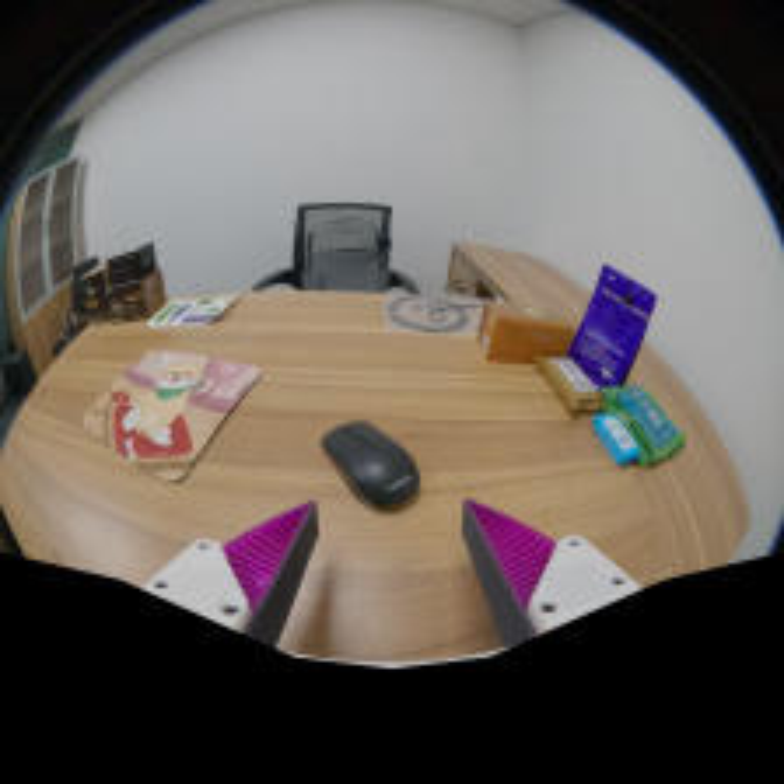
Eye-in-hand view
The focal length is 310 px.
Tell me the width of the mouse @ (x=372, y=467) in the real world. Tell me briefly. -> Roughly 5.4 cm.
